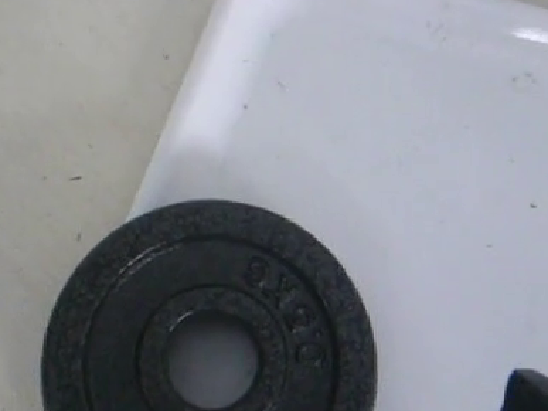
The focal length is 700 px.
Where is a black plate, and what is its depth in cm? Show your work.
Pixel: (106, 389)
Edge pixels: (44, 352), (375, 391)
Size in the image = √((375 − 44)² + (391 − 352)²) = 333 px
True size ≈ 8.9 cm
Depth = focal length × true size / size in the image = 700 × 8.9 / 333 = 18.7 cm
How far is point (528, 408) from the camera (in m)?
0.108
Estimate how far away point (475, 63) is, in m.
0.230
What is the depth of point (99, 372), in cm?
18.8
